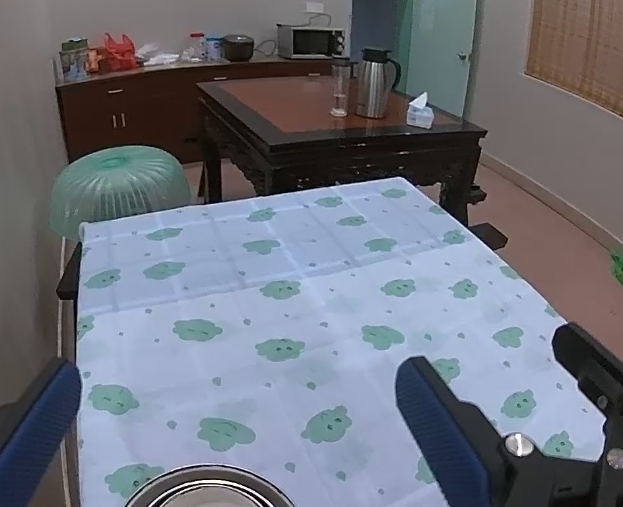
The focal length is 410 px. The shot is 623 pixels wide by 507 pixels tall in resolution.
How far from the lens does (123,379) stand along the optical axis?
18.57 inches

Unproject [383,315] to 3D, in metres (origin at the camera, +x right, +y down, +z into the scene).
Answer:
(0.115, 0.097, 0.630)

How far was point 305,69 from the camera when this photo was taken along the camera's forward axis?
9.750 ft

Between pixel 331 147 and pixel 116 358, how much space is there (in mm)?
912

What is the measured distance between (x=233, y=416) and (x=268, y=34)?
3.26m

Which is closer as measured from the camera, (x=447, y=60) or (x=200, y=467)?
(x=200, y=467)

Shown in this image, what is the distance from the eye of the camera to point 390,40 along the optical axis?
376.5cm

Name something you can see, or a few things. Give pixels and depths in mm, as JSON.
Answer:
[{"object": "translucent green domed cover", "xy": [119, 187], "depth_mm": 1265}, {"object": "pale blue cloth", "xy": [313, 312], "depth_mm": 620}, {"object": "dark brown carved table", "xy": [340, 126], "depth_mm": 1317}]

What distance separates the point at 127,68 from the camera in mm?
2483

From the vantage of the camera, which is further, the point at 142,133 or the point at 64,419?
the point at 142,133

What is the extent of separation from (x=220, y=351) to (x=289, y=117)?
1018 mm

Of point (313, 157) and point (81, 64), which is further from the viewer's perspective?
point (81, 64)

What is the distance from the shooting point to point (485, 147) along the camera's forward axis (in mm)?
3420

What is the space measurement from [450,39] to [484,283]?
3424 mm

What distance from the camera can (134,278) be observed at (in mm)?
636

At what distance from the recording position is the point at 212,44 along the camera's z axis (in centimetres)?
275.5

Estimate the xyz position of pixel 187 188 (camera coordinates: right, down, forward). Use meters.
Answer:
(-0.472, -0.253, 1.491)

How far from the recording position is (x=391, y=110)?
155.3 centimetres
